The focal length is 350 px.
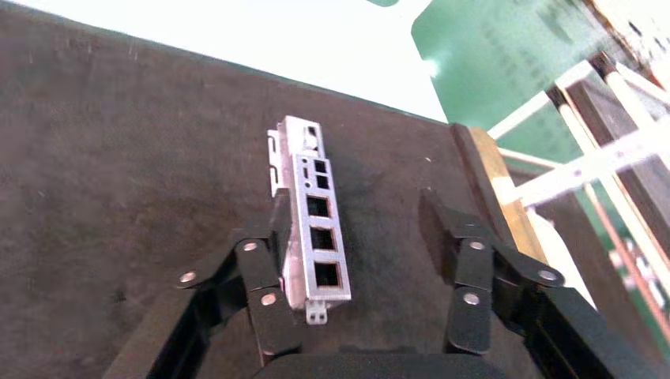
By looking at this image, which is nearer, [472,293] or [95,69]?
[472,293]

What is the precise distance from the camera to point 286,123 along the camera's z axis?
0.235 meters

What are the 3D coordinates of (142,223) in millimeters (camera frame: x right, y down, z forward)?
(-98, 15, 174)

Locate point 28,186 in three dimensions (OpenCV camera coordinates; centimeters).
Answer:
(-14.0, -0.3, 15.5)

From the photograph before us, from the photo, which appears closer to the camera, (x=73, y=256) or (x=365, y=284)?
(x=73, y=256)

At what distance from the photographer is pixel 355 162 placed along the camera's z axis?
0.278 m

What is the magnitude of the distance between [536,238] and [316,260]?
26.1 cm

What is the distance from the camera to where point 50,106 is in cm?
17.5

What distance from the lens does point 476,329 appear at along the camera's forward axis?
0.279 ft

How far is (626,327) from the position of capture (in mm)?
1133

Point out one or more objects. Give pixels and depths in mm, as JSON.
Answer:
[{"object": "black container", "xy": [118, 173], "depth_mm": 178}]

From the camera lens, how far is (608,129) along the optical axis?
2.641 feet

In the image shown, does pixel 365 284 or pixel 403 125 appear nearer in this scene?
pixel 365 284

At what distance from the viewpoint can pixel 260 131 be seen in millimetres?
239

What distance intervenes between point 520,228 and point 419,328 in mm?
172

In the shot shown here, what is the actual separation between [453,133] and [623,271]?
1.348 metres

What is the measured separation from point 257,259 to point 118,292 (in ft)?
0.284

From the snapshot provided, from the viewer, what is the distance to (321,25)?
55.2 centimetres
